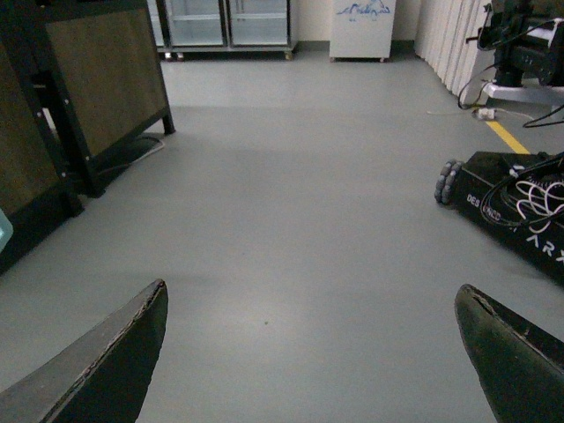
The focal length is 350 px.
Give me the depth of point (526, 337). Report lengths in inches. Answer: Around 3.0 inches.
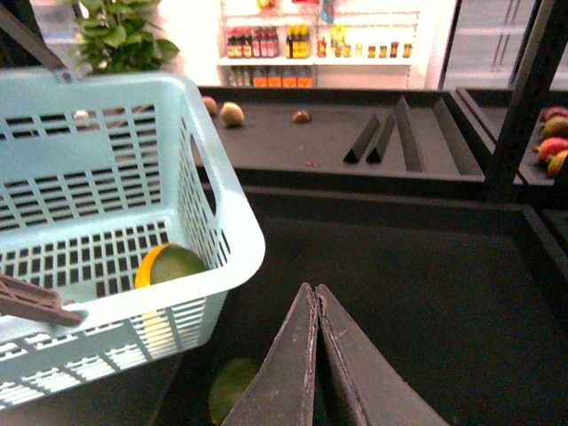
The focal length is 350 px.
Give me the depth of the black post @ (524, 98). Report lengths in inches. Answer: Around 25.3 inches.
